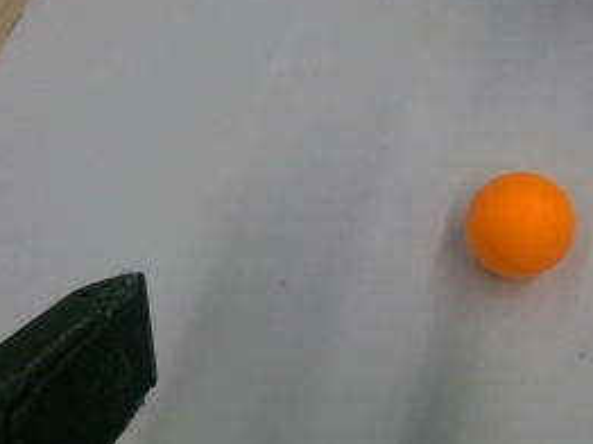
(1) Estimate the orange ball located at column 521, row 225's real width, not how big it looks in the image. I need it in metres.
Solution: 0.039 m
(2) Estimate how far from the lens the orange ball located at column 521, row 225 is. I need it in metres.
Solution: 0.173 m
